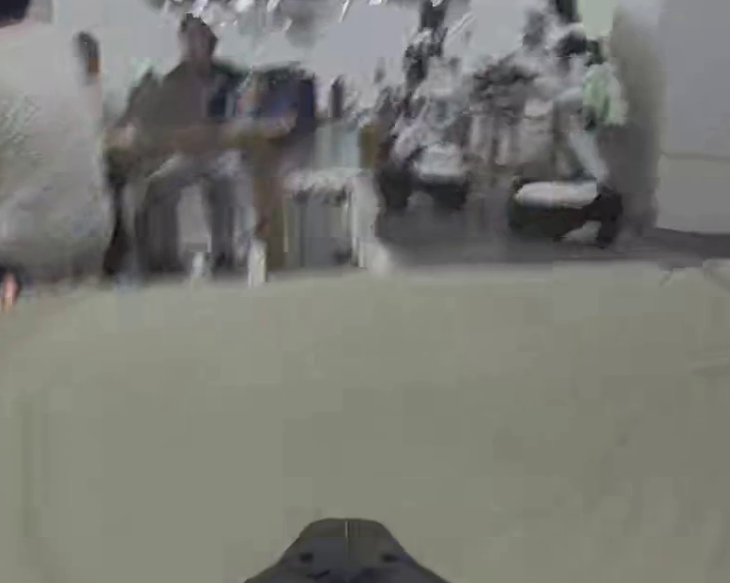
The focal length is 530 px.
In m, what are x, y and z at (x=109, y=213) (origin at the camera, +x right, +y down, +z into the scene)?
(-0.773, -0.240, 1.490)

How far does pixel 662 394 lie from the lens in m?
0.640

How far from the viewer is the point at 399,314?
0.916 metres

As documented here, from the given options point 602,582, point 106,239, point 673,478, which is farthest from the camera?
point 106,239

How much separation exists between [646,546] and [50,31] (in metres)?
1.793

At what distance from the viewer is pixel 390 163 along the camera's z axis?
3781 millimetres

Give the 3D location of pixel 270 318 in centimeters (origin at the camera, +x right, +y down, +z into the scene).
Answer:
(-16.2, 4.6, 90.6)

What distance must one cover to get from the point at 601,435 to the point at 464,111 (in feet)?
11.842

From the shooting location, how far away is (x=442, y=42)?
3.524 m

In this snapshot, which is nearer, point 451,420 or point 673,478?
point 673,478

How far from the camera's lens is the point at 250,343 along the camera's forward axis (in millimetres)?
817

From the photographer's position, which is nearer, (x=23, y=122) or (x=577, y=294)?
(x=577, y=294)

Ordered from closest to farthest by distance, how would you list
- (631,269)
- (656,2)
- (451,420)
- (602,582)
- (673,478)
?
(602,582) → (673,478) → (451,420) → (631,269) → (656,2)

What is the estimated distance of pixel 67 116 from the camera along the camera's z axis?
1265 millimetres

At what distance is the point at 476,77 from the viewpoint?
10.965ft

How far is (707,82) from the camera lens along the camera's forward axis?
2724 mm

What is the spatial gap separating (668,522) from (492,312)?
0.522 m

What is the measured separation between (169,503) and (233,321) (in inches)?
17.65

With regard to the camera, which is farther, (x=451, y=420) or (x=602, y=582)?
(x=451, y=420)

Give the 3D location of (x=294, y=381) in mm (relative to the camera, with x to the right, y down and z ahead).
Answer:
(-95, 120, 705)

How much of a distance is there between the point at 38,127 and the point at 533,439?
4.461 ft

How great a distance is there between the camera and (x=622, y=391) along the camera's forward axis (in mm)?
655

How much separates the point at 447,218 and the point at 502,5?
3218 mm
